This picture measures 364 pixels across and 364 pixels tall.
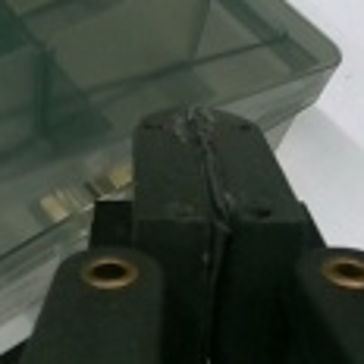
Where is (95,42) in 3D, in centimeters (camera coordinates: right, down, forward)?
(-2.6, -4.1, 19.7)

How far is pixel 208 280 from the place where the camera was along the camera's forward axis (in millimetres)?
81

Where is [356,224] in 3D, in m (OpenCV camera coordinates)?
(0.055, 0.013, 0.223)

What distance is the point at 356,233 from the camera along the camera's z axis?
22.1cm

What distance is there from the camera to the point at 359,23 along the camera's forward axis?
0.909ft

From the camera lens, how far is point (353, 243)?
218mm

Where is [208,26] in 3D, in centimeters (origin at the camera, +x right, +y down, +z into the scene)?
(0.9, -5.2, 22.7)

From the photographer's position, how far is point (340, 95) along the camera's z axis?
25.2 cm

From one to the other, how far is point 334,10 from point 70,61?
0.132 metres

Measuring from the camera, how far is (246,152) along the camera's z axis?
0.310 ft

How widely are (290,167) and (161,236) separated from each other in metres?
0.156

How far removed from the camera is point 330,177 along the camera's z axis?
0.231 meters

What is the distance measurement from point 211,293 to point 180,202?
11 millimetres

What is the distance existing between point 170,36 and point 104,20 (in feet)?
0.109

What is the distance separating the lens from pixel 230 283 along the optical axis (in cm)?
8.0

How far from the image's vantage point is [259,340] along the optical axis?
82mm
